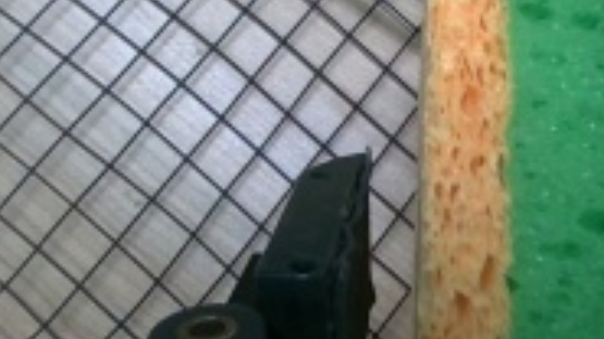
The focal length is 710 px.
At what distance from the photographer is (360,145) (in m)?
0.18

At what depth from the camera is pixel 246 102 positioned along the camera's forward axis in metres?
0.18

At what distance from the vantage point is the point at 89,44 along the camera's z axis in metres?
0.19

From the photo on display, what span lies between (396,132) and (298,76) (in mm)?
29

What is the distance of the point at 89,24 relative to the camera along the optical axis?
0.627 feet

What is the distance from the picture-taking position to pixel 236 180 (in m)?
0.18

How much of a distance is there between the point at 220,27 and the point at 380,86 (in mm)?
44

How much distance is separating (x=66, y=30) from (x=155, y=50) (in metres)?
0.02

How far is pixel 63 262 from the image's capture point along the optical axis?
18.0 centimetres

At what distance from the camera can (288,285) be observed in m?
0.07

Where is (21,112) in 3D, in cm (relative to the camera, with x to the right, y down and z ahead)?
(-6.7, -1.4, 18.8)

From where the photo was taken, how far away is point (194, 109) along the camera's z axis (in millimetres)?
184

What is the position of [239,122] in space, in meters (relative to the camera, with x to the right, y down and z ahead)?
(-0.014, -0.012, 0.182)

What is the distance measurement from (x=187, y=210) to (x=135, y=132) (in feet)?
0.08

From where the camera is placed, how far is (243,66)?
184 mm

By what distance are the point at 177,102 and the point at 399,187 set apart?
5.9 cm

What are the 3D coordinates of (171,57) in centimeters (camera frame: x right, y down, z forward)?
(-3.2, -2.8, 18.7)
